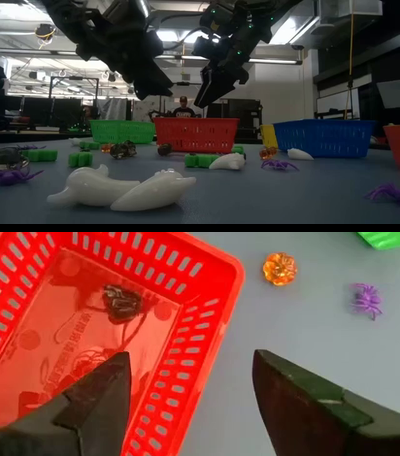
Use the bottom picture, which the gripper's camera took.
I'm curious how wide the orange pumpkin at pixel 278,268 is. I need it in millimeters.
Maybe 25 millimeters.
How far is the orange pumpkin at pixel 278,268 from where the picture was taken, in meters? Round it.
Maybe 0.22 meters.
